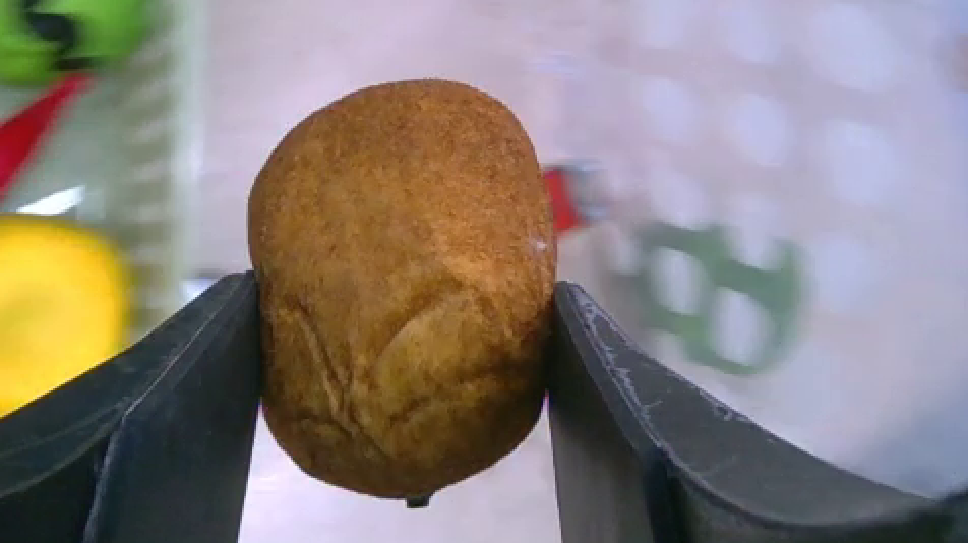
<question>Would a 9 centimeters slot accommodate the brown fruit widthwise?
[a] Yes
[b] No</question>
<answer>[a]</answer>
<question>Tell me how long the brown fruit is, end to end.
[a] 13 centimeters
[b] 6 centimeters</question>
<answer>[b]</answer>
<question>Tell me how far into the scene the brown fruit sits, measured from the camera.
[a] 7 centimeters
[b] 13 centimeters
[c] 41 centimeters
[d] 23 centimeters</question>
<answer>[b]</answer>
